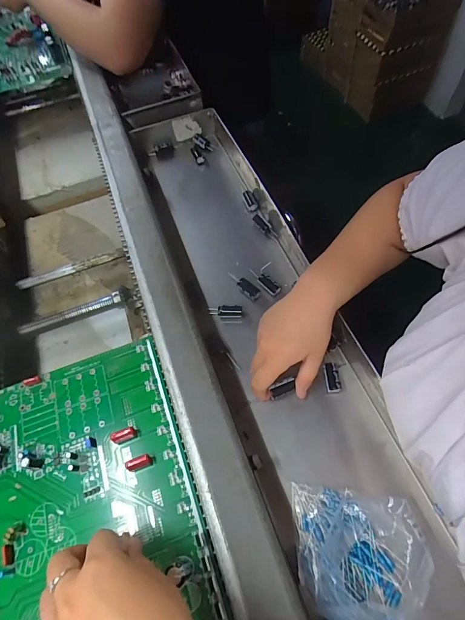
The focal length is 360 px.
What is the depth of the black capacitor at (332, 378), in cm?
39.7
